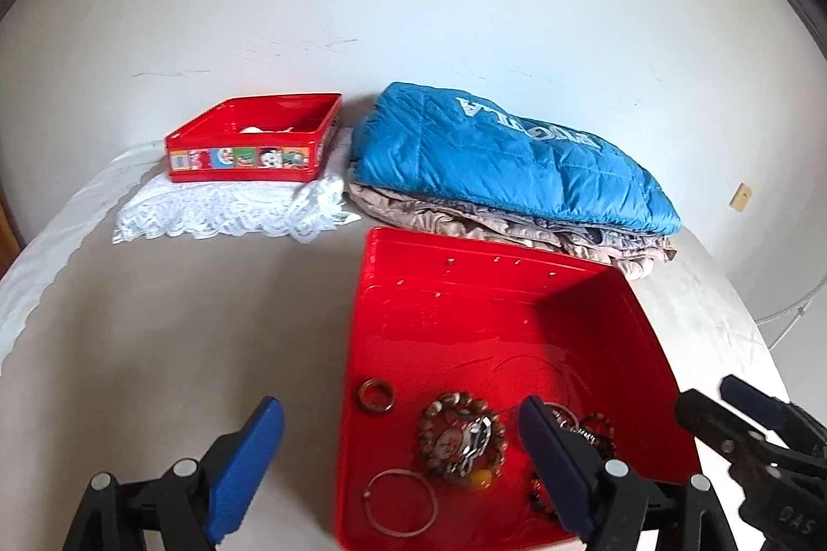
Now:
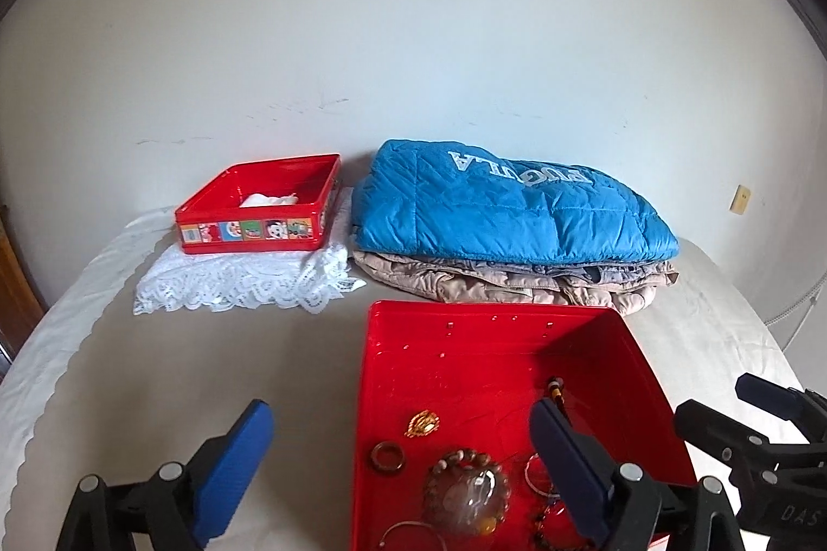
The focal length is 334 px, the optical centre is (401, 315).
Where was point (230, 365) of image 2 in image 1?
[210, 293]
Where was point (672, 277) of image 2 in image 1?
[670, 254]
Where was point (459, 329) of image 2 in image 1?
[459, 267]
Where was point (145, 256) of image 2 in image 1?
[130, 187]
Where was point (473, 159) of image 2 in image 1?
[482, 108]
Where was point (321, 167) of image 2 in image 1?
[322, 105]
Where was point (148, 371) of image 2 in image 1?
[122, 299]
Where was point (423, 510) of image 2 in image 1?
[414, 457]
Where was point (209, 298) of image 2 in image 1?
[192, 225]
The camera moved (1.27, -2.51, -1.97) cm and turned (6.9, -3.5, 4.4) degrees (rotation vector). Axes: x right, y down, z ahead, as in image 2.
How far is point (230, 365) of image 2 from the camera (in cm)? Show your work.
Same point in image 1: (210, 293)
Lens distortion: too large to triangulate
Depth ~ 30.5 cm
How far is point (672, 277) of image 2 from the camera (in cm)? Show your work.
Same point in image 1: (670, 254)
Lens distortion: too large to triangulate
Depth ~ 41.2 cm
